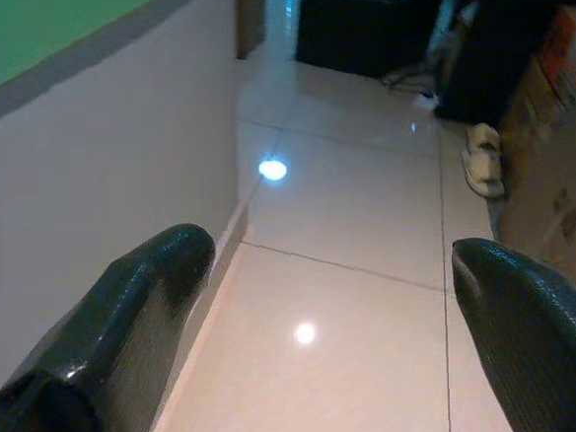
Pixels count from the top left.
> nearer the camera? pixel (271, 246) or pixel (81, 65)
A) pixel (271, 246)
B) pixel (81, 65)
B)
> nearer the camera? pixel (104, 53) or pixel (555, 326)
A) pixel (555, 326)
B) pixel (104, 53)
A)
> nearer the camera? pixel (113, 155) or pixel (536, 266)
A) pixel (113, 155)
B) pixel (536, 266)
B)
> Give me the depth of pixel (172, 341).
A) 8.6 cm
B) 18.4 cm
A)
